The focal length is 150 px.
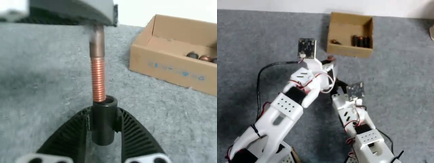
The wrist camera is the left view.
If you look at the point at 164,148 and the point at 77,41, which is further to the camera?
the point at 77,41

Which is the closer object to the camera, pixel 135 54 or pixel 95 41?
pixel 95 41

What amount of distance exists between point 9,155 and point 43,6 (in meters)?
0.181

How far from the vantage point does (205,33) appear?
0.322 m

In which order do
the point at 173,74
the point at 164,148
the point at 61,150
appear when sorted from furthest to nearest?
the point at 173,74
the point at 164,148
the point at 61,150

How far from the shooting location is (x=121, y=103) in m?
0.227

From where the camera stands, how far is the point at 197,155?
170 mm

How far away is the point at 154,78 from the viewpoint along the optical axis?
265 millimetres

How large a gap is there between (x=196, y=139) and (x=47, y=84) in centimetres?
23.4

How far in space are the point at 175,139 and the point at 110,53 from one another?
0.680ft

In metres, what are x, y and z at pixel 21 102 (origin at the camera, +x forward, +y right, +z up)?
(0.232, -0.137, -0.031)

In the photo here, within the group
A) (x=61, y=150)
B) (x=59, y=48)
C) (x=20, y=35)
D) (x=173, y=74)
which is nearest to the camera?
(x=61, y=150)

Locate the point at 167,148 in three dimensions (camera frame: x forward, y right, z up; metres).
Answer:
(0.177, 0.064, -0.077)

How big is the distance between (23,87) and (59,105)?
8.1 centimetres

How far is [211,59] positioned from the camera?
27.8 cm

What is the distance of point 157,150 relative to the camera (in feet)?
0.263

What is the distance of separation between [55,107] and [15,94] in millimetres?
76

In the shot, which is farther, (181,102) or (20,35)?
(20,35)

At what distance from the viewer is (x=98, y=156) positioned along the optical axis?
0.564ft

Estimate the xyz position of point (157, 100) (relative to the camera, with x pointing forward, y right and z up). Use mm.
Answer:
(230, 68, -28)

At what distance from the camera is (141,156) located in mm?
78

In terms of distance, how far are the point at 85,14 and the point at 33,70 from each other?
25.2cm

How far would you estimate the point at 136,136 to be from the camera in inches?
3.56
